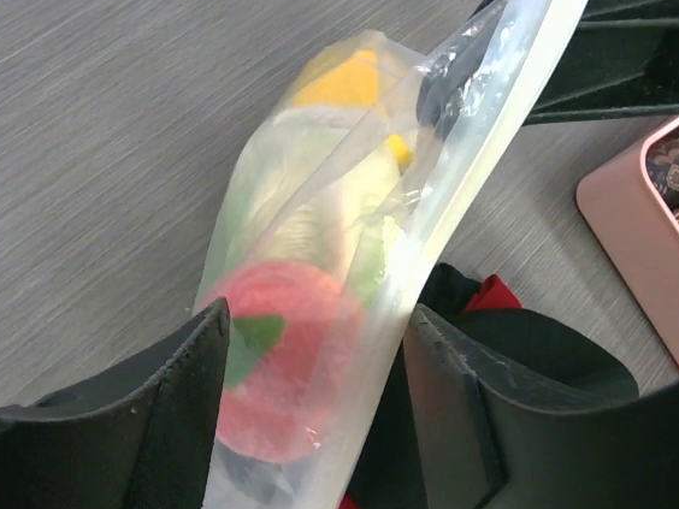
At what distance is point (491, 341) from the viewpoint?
278 millimetres

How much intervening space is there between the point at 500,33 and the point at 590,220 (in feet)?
1.219

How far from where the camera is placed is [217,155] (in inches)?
14.09

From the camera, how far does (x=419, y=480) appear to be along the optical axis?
247mm

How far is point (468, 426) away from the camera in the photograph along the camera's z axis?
0.083 meters

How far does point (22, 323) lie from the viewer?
0.306 meters

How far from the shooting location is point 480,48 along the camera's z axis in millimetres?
102

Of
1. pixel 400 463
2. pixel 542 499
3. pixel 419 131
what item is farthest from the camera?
pixel 400 463

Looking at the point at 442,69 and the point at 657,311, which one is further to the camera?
the point at 657,311

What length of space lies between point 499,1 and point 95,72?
1.100ft

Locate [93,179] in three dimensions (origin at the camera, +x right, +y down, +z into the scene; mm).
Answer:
(-176, -53, 333)

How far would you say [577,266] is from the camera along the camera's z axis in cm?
41.8

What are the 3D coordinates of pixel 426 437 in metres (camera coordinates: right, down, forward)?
(0.021, 0.044, 0.114)

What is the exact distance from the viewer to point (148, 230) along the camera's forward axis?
0.337 meters

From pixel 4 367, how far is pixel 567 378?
13.61 inches

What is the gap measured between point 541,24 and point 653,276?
370mm

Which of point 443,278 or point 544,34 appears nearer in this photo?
point 544,34
